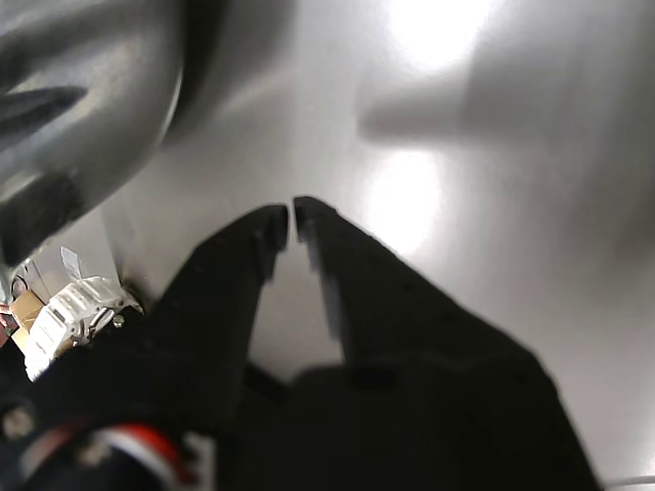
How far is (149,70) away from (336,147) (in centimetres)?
6.7

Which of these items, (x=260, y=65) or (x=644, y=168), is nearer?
(x=644, y=168)

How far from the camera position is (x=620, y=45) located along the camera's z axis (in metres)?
0.075

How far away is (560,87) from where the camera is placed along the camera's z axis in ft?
0.304

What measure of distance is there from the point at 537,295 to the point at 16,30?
0.170 metres

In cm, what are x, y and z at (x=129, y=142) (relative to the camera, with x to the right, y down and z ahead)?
(-6.4, -3.6, 13.7)

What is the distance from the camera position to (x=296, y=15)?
0.398 ft

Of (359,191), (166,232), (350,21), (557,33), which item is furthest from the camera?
(166,232)

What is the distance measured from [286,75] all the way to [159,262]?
162 millimetres

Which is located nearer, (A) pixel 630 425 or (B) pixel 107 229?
(A) pixel 630 425

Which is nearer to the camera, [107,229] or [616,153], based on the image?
[616,153]

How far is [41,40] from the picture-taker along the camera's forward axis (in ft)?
0.260

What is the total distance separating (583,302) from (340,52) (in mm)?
111

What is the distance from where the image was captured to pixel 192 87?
161 millimetres

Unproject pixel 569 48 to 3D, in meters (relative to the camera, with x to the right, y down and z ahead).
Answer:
(0.063, -0.050, 0.085)

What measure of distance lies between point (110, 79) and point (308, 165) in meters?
0.076

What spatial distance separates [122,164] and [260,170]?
0.054 meters

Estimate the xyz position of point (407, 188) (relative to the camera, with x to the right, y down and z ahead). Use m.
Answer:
(0.029, -0.019, 0.138)

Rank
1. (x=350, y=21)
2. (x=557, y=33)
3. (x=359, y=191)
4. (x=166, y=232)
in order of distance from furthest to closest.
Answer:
(x=166, y=232) → (x=359, y=191) → (x=350, y=21) → (x=557, y=33)

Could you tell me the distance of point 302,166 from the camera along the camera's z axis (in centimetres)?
15.6

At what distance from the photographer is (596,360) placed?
12.9 centimetres

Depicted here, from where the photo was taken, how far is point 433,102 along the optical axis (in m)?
0.117

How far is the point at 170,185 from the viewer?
207 millimetres
